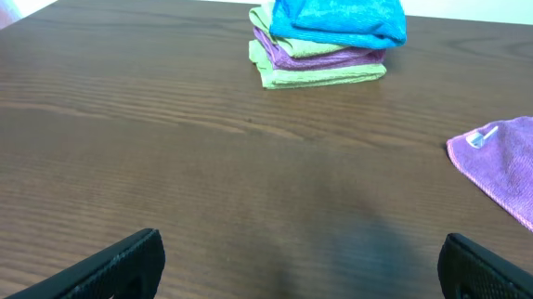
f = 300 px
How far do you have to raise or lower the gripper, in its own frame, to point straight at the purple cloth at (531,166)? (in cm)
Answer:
Down by 7.2 cm.
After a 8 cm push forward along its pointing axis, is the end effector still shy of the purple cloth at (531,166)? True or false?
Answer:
True.
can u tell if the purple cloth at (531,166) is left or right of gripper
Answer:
Right.
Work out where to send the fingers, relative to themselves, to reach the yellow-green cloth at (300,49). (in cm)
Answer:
Right by 0.1 cm, up by 1.5 cm, forward by 27.1 cm.
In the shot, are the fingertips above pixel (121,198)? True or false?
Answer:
False.
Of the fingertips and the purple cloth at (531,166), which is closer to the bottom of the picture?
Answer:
The fingertips.
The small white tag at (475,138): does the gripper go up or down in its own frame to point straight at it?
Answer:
Down.
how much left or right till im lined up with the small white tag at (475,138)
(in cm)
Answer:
Right by 18.4 cm.
